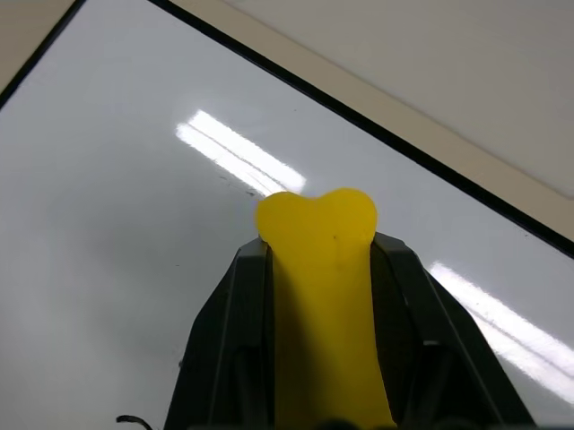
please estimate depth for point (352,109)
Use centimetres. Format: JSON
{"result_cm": 12.7}
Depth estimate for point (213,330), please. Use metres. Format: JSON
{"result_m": 0.065}
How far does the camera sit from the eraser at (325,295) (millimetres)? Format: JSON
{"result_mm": 88}
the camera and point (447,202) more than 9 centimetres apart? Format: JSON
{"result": true}
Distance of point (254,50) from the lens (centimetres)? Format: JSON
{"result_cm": 13.4}
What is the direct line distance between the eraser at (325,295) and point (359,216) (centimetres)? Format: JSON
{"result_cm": 2.2}
